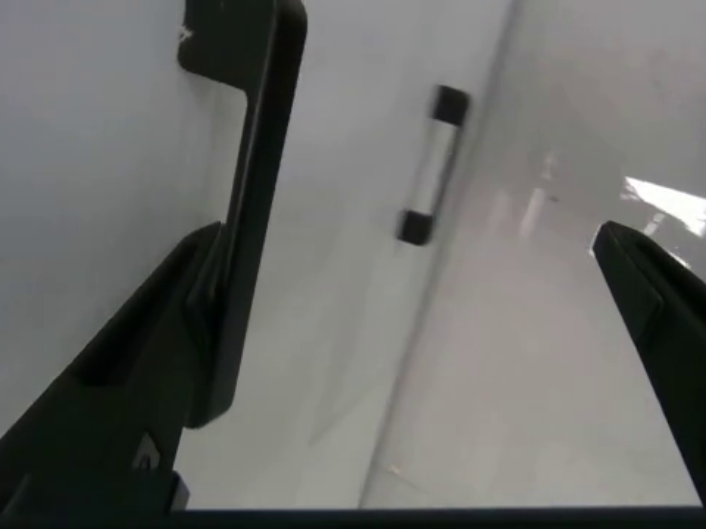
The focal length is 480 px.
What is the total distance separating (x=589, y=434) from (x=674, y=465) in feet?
0.282

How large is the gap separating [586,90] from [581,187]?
0.302 ft

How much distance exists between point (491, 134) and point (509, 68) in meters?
0.065

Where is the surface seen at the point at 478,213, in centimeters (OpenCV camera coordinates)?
(13.7, -5.5, 52.0)

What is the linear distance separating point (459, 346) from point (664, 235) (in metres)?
0.242

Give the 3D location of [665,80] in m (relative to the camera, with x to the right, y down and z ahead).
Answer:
(0.283, -0.167, 0.421)

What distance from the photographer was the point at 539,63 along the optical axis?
0.464 metres

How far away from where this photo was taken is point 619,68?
436 millimetres

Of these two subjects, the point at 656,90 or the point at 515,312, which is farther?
the point at 515,312

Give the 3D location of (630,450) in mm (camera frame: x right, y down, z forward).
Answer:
(299, 201, 498)

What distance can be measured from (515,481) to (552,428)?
0.087 m

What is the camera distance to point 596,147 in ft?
1.499

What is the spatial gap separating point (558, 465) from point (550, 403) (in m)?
0.077

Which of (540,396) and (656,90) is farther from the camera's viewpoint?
(540,396)

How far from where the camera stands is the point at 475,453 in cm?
58.1

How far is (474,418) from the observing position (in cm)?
57.2

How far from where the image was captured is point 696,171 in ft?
1.390

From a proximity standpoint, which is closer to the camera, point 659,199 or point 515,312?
point 659,199

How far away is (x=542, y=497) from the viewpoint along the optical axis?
0.553 meters

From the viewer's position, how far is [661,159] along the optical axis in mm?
435

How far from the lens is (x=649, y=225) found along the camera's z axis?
0.449 metres
